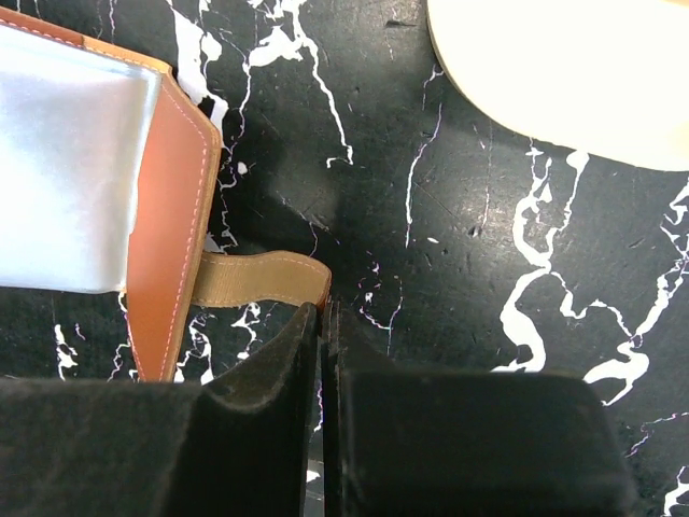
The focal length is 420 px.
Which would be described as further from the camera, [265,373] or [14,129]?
[14,129]

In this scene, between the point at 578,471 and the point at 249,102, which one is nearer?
the point at 578,471

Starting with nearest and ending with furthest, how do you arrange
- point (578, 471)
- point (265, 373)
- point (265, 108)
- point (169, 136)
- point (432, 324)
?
1. point (578, 471)
2. point (265, 373)
3. point (169, 136)
4. point (265, 108)
5. point (432, 324)

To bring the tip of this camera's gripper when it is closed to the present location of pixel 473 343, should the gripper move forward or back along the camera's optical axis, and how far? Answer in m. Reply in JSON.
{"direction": "forward", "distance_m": 0.032}

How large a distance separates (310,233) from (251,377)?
0.10 metres

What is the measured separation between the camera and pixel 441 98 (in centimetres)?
14.5

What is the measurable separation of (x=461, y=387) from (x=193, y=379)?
20.5 cm

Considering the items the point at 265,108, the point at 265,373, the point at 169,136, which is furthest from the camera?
the point at 265,108

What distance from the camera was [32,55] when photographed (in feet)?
0.43

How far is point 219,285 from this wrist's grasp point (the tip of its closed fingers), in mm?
38

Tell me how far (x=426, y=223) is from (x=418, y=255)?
0.01m

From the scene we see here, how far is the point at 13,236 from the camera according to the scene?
154 millimetres

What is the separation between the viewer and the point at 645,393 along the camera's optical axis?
0.18 meters

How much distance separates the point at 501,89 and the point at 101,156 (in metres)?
0.14

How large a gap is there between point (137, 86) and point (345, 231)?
0.09 metres

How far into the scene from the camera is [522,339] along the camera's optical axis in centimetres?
17.7

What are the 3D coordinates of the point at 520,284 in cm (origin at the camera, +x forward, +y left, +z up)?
(16.7, -6.9, -0.9)

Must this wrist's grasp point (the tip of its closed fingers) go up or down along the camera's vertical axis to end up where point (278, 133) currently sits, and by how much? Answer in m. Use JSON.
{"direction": "up", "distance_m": 0.065}

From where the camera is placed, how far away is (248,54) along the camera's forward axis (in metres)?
0.15

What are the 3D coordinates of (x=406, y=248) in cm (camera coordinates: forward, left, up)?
(16.9, -2.4, 0.6)

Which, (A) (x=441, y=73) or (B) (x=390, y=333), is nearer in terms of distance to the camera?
(A) (x=441, y=73)

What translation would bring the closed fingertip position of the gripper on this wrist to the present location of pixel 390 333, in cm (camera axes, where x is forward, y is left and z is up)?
(3.6, -2.8, -1.4)

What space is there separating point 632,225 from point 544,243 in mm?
31

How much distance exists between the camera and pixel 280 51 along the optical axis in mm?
147

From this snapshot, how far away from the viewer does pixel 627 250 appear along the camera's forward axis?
15.6 cm

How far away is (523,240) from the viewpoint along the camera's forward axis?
6.31 inches

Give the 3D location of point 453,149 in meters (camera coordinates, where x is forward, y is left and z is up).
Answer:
(0.151, -0.039, 0.040)
